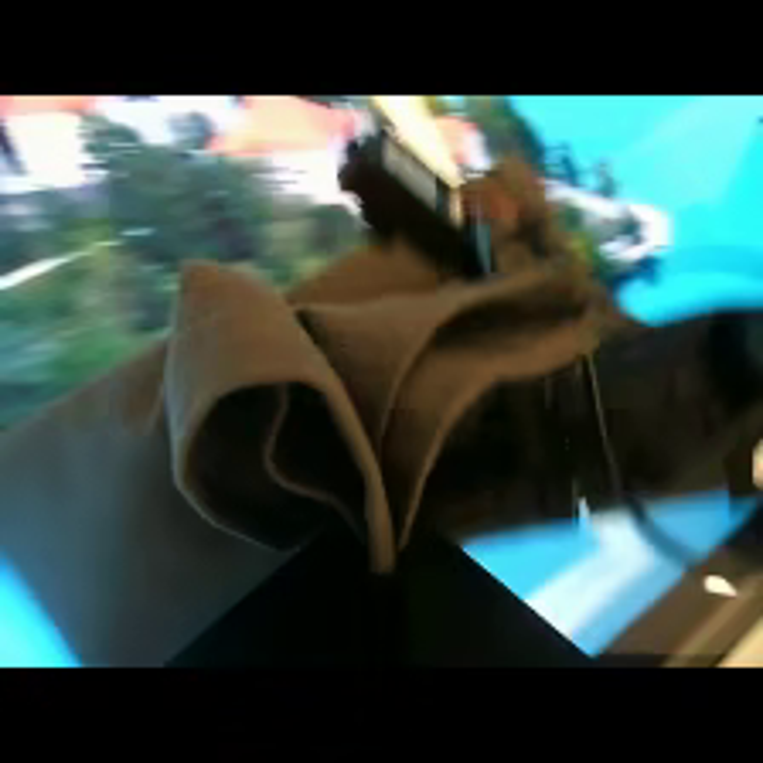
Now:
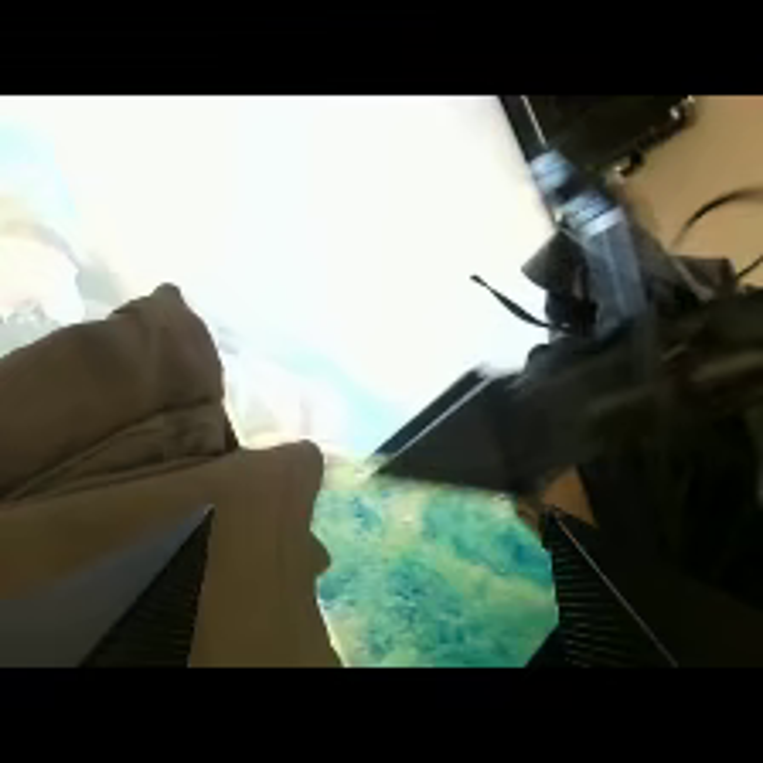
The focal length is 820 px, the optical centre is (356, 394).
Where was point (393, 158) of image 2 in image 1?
out of view
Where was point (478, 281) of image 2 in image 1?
out of view
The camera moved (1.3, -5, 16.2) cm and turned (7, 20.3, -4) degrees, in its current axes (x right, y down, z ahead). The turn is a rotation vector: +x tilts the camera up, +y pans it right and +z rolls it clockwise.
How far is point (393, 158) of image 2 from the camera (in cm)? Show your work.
In image 1: out of view, so can't triangulate
Estimated depth ≈ 60.7 cm
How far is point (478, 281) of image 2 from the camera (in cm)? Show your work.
In image 1: out of view, so can't triangulate
Estimated depth ≈ 63.4 cm
